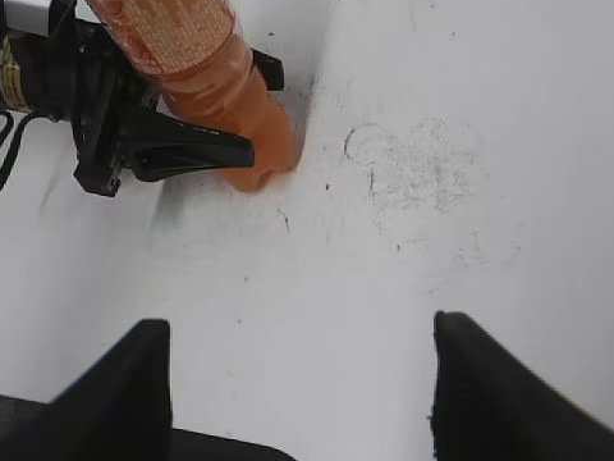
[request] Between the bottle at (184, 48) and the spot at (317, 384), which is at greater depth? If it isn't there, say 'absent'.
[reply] the spot at (317, 384)
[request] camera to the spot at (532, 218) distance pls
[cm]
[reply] 35.2 centimetres
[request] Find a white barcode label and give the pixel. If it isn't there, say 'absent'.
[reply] absent
